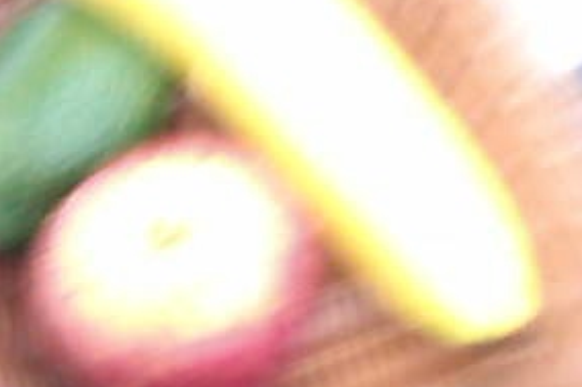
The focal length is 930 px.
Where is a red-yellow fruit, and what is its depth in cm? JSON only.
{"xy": [173, 273], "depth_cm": 22.6}
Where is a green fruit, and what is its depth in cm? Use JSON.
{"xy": [64, 93], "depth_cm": 26.0}
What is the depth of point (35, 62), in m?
0.262
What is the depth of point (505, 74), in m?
0.272
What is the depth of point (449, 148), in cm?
27.6
